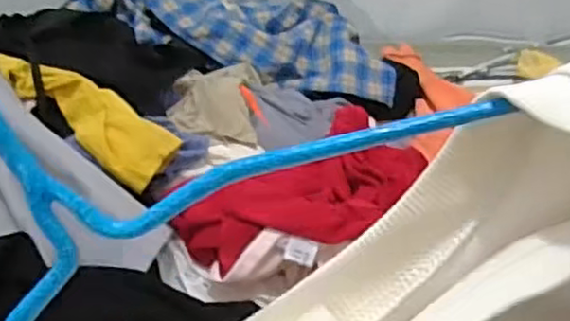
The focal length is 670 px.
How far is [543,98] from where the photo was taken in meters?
0.190

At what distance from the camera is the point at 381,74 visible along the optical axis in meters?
1.203

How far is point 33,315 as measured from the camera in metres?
0.220

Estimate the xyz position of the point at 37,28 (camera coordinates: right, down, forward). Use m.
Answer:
(-0.286, -0.153, 0.811)

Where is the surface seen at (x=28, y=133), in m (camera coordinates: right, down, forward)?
(-0.260, -0.027, 0.712)

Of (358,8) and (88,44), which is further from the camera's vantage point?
(358,8)

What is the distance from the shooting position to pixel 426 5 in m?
1.537

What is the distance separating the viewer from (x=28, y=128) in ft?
2.359

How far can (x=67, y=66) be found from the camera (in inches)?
31.02

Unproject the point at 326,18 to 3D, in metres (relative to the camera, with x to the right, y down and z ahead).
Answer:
(0.077, -0.264, 1.242)

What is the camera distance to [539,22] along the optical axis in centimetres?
156.6

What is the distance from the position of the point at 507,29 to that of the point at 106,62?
3.534 feet

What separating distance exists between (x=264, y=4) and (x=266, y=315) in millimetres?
1130

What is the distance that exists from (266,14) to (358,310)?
43.08 inches

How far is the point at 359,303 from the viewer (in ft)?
0.777

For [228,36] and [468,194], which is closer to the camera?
[468,194]

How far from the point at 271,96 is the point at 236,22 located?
27.4 cm

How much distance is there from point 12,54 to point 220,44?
1.551 feet

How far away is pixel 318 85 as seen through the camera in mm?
1168

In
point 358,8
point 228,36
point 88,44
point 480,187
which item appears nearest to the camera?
point 480,187

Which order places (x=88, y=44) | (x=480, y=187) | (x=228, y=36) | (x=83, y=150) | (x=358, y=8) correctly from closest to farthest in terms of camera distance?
(x=480, y=187) < (x=83, y=150) < (x=88, y=44) < (x=228, y=36) < (x=358, y=8)

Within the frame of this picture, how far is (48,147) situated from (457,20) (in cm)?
111.7
